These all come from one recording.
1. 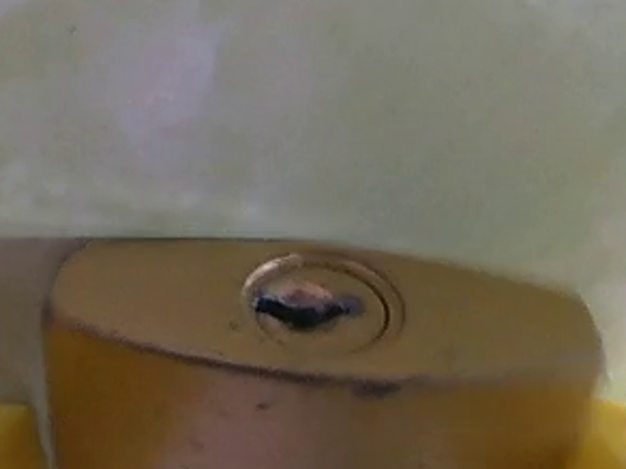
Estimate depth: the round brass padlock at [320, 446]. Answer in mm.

~75 mm.

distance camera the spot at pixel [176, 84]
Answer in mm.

~72 mm.

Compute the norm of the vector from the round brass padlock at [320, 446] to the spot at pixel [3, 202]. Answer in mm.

~36 mm.

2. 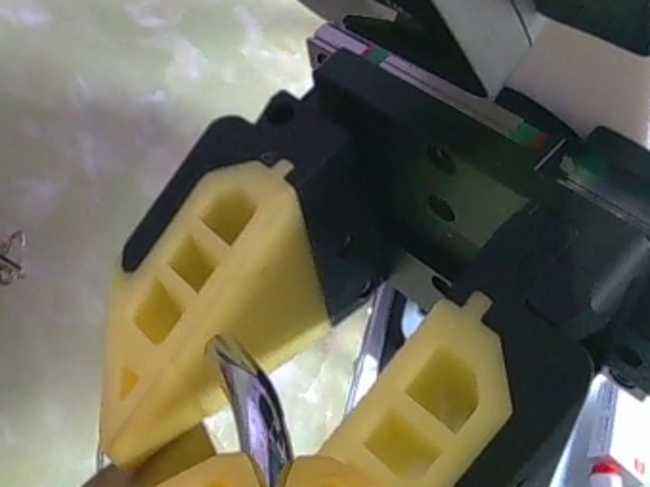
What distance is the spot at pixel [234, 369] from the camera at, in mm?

~108 mm.

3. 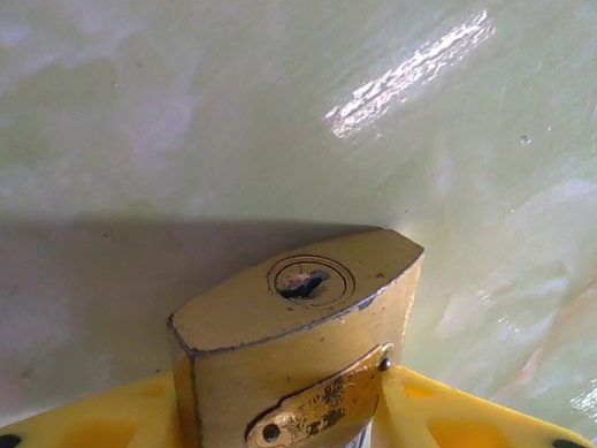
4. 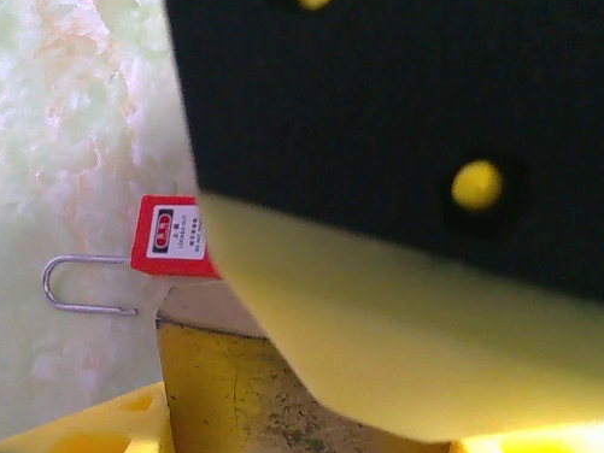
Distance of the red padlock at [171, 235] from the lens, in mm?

~234 mm.

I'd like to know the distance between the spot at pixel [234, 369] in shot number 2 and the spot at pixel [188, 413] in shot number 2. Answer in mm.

~43 mm.

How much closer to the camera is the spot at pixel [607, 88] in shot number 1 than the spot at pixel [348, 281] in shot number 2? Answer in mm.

99 mm.

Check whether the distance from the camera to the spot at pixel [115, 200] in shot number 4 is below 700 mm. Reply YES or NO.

YES.

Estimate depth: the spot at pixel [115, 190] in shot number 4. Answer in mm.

~270 mm.

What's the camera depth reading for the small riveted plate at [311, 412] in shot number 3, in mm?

~78 mm.

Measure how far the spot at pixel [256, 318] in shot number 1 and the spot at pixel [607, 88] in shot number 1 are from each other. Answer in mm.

~38 mm.

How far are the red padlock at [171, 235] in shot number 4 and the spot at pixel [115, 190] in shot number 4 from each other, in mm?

~61 mm.

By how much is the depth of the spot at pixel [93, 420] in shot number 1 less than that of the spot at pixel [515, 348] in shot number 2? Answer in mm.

39 mm.

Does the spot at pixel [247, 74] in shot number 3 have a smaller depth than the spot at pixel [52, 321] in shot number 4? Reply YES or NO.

YES.

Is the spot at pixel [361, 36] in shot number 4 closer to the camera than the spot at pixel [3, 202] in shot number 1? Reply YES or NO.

YES.

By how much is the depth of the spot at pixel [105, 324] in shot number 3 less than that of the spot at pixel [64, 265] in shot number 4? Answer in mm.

176 mm.

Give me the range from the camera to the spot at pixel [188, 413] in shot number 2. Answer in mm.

~146 mm.

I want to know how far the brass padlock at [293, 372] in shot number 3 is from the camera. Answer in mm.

~72 mm.

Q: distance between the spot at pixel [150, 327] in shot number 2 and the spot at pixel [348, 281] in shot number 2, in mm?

~50 mm.

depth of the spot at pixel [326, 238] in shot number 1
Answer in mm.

~83 mm.

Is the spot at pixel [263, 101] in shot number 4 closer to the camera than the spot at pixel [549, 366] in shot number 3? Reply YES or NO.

YES.

